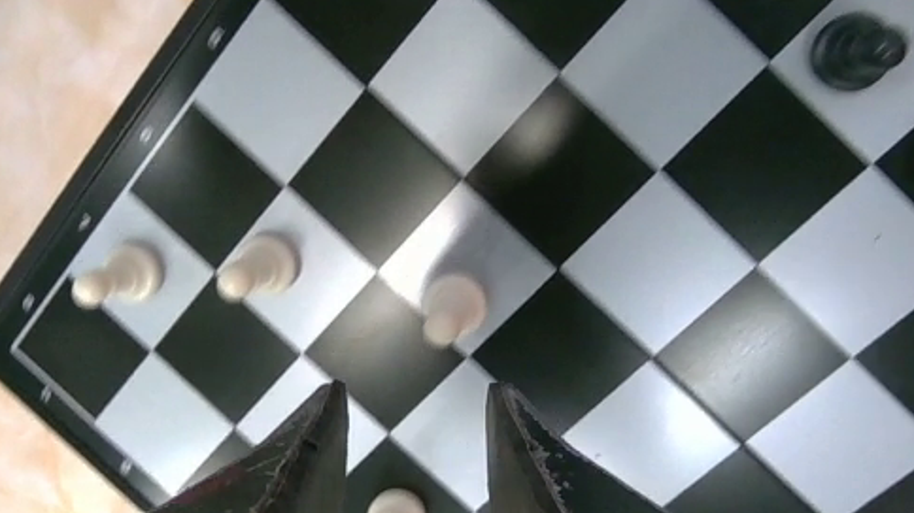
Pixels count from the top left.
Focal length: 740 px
Prompt: Is the gripper on the left-hand side of the black-and-white checkered chessboard @ (508,70)? Yes or no?
Response: yes

Prompt: In the photo, is the white pawn @ (131,274) further right or further left than the black-and-white checkered chessboard @ (508,70)?
Response: left

Prompt: Could you check whether the black pawn @ (858,48) is right or left of the gripper in this image?
Response: right

